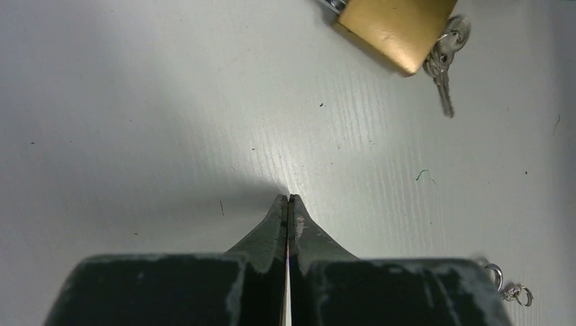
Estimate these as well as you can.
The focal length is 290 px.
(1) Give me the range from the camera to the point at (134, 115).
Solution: Its depth is about 124 mm.
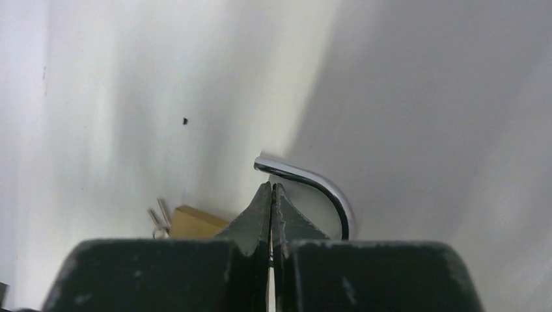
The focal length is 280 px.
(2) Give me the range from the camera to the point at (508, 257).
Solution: Its depth is about 108 mm.
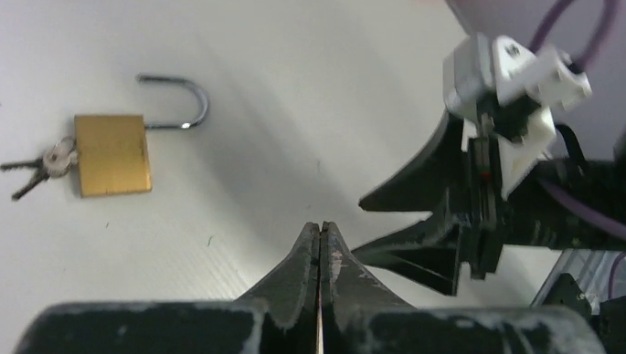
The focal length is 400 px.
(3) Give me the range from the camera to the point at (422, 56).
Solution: Its depth is about 551 mm.
